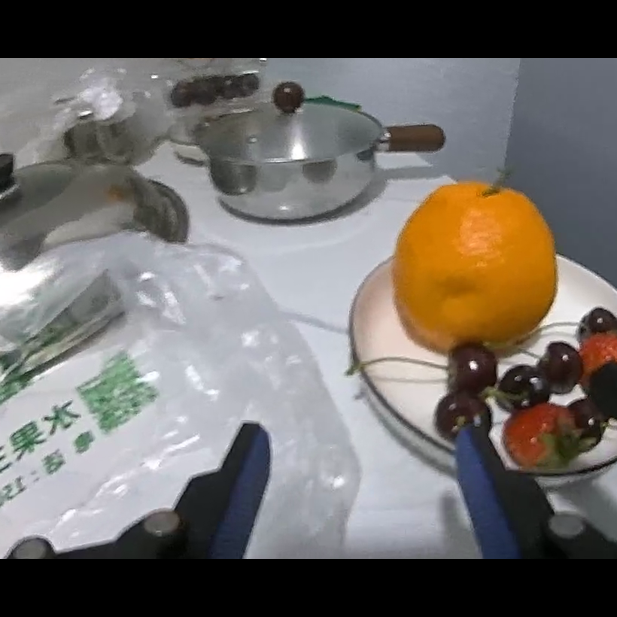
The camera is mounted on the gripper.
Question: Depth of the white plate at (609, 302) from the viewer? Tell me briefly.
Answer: It's about 25.6 cm away.

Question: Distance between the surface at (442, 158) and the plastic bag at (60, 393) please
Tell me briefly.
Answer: approx 74.2 cm

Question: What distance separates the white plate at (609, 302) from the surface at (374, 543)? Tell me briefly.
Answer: I get 21.4 cm.

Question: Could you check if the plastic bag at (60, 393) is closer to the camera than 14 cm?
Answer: Nope

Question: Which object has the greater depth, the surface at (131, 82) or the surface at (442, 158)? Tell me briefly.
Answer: The surface at (442, 158) is further.

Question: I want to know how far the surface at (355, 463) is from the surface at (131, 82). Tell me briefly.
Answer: ~49.4 cm

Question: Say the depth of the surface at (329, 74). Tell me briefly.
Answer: The camera is 63.4 cm from the surface at (329, 74).

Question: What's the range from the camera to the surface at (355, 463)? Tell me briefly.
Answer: Somewhere near 21.5 cm.

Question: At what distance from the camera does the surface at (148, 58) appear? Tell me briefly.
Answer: Somewhere near 53.6 cm.

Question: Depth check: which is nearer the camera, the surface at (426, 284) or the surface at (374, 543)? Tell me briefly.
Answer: That's the surface at (374, 543).

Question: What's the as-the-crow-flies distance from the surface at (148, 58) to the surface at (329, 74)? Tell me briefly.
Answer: I'd say 26.9 cm.

